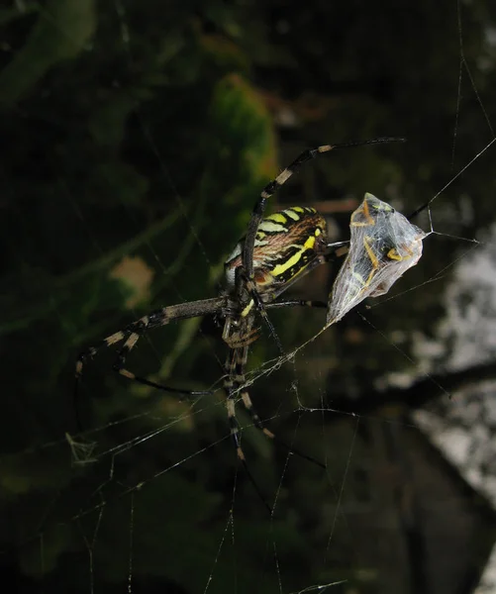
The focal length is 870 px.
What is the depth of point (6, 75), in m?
0.13
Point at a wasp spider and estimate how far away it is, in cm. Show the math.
Pixel: (250, 286)
Edges: (155, 387), (387, 138)
Size in the image = √((387 - 155)² + (387 - 138)²) = 340 px
True size ≈ 3.6 cm
Distance = focal length × true size / size in the image = 870 × 3.6 / 340 = 9.2 cm
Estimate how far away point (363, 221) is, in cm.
8.4
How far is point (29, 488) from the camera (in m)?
0.12
